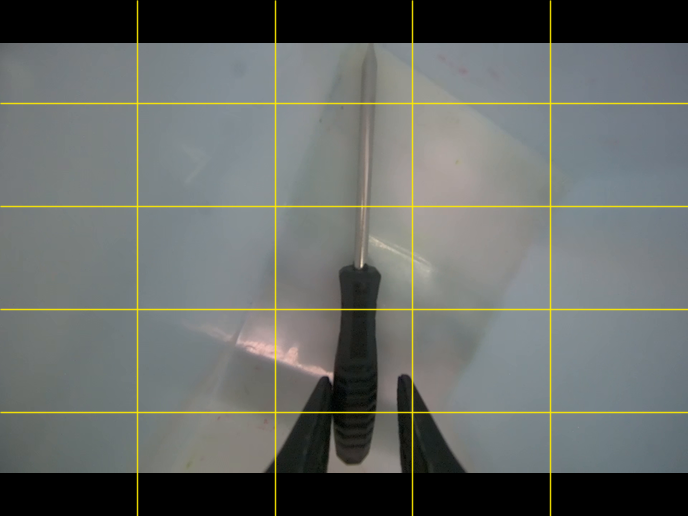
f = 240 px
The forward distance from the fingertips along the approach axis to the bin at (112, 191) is 2.2 centimetres.
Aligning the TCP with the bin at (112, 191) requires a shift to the left.
